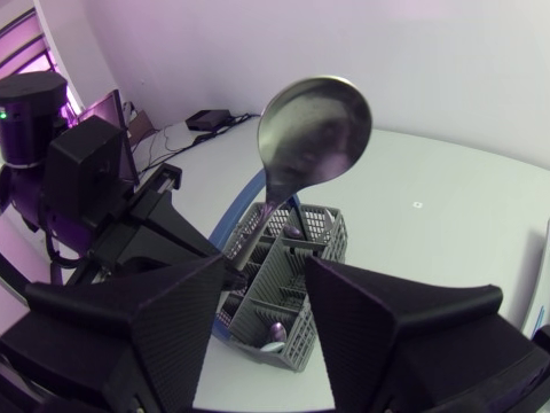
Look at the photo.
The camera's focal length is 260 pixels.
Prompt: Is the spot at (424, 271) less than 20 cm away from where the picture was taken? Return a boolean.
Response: False

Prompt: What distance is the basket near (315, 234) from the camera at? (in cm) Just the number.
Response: 41.3

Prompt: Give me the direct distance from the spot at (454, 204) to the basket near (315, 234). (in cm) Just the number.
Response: 29.7

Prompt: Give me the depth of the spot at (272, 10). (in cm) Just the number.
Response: 65.0

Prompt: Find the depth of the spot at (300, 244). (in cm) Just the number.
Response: 35.9

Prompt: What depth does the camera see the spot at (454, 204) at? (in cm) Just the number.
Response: 43.2

